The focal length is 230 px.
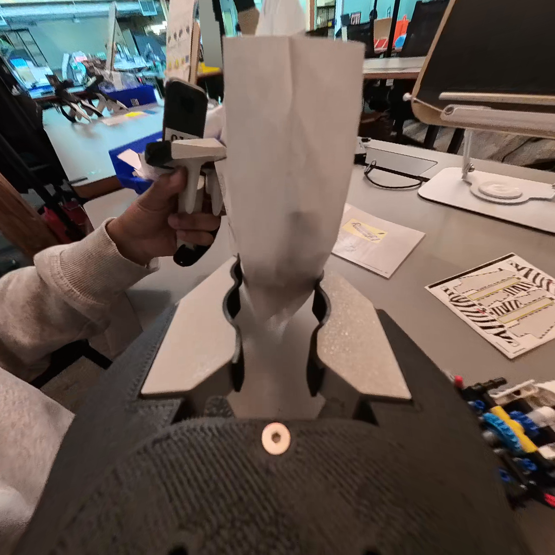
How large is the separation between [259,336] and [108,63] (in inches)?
100.19

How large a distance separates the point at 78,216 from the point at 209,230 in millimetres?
2049

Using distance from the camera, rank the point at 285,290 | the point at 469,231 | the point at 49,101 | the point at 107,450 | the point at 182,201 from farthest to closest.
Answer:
1. the point at 49,101
2. the point at 469,231
3. the point at 182,201
4. the point at 285,290
5. the point at 107,450

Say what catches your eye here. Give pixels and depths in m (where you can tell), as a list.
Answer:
- bag [288,150]: 0.070 m
- instruction booklet [375,240]: 0.369 m
- grey table [422,343]
- zebra-striped sticker sheet [495,303]: 0.270 m
- white tablet stand [486,186]: 0.426 m
- partly built lego model [510,420]: 0.143 m

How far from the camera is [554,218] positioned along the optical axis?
1.174ft

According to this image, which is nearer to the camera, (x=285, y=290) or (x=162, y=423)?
(x=162, y=423)

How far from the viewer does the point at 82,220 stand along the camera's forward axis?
1.682m

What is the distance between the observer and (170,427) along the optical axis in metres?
0.055

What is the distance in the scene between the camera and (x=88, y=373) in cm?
100.3

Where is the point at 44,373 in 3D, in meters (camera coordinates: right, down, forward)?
(-0.307, 0.127, 0.307)

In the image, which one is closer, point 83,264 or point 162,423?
point 162,423

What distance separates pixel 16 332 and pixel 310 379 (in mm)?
339

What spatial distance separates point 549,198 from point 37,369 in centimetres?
82.1

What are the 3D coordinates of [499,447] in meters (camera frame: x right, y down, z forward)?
(0.133, 0.102, 0.140)

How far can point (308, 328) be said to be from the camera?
271mm

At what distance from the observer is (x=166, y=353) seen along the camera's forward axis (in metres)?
0.073

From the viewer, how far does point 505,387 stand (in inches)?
8.19

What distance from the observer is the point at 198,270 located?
366 mm
